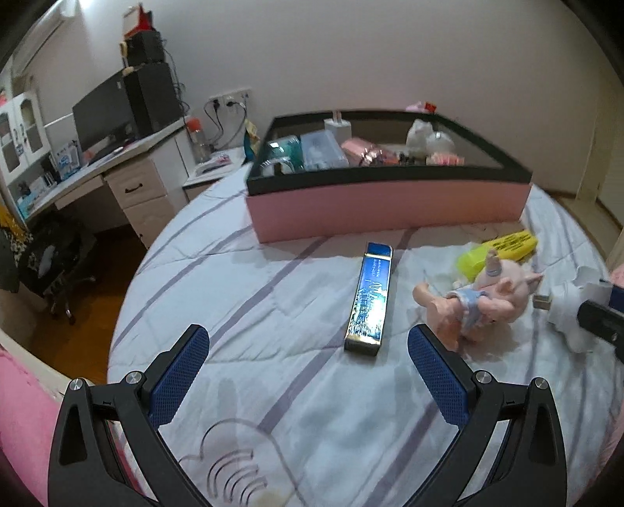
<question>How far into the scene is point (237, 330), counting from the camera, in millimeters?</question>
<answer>137 millimeters</answer>
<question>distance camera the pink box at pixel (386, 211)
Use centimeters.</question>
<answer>17.9 centimeters</answer>
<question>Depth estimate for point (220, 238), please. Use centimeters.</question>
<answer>20.5 centimeters</answer>
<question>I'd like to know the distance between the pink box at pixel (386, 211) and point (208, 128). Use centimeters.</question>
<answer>132.6 centimeters</answer>
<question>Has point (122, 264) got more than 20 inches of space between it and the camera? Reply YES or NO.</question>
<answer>YES</answer>
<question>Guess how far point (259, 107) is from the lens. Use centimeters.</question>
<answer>109.6 centimeters</answer>
